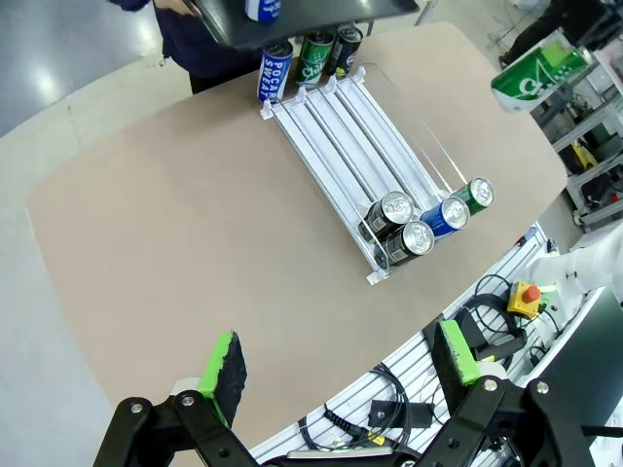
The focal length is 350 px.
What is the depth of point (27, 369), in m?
1.072
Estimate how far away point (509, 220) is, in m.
0.704
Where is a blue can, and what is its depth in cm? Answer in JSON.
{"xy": [449, 216], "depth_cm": 49.8}
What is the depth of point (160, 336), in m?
0.503
